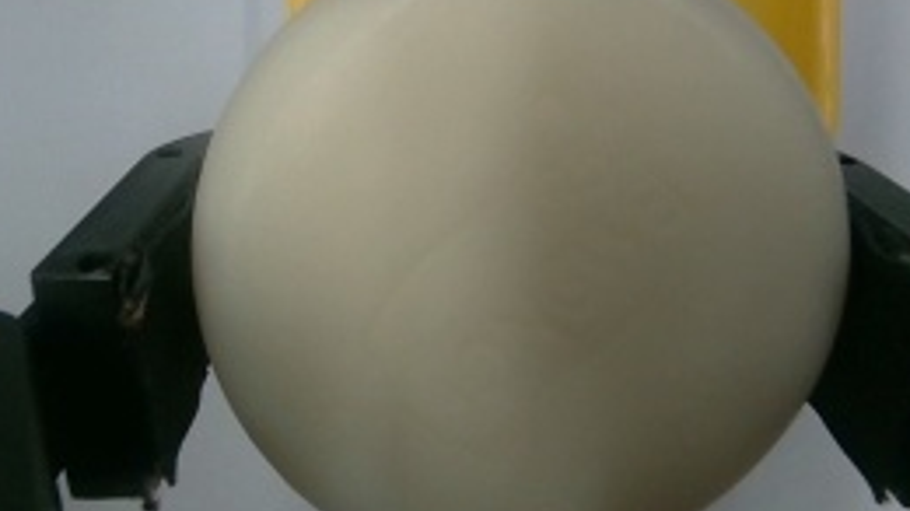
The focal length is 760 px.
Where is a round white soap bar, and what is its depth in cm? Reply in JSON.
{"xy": [523, 246], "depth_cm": 5.8}
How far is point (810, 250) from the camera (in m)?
0.063
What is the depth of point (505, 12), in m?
0.062
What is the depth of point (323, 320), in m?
0.061
